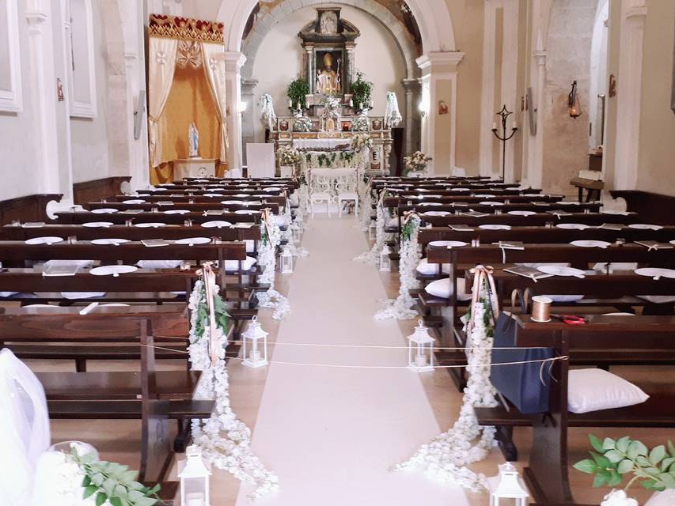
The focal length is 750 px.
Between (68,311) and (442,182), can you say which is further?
(442,182)

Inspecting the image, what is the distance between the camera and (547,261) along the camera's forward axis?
479 cm

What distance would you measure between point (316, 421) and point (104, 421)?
115 cm

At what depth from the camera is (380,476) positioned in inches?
134

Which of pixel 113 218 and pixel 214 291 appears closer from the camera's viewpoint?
pixel 214 291

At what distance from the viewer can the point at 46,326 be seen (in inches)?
113

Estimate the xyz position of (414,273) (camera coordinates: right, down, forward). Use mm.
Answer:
(631, 173, 6147)

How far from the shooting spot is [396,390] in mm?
4528

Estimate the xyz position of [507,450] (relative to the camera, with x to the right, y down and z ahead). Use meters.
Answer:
(0.80, 0.93, 3.53)

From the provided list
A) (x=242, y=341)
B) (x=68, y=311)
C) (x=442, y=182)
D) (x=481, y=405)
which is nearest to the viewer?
(x=68, y=311)

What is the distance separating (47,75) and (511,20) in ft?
32.0

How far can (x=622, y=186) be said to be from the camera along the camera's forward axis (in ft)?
28.9

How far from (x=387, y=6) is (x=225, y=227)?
16.4 m

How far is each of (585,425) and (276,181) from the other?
30.9 ft

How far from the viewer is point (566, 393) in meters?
2.88

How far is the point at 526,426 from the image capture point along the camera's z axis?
3.62 m

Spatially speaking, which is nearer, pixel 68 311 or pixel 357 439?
pixel 68 311

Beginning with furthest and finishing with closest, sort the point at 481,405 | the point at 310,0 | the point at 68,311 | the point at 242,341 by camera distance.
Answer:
1. the point at 310,0
2. the point at 242,341
3. the point at 481,405
4. the point at 68,311

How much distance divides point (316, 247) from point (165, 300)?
4.68 m

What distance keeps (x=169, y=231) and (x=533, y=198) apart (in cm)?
469

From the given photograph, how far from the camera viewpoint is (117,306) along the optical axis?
131 inches

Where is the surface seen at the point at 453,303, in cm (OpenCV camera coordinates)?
(75, 33, 485)

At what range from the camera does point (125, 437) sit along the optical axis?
3.78 metres
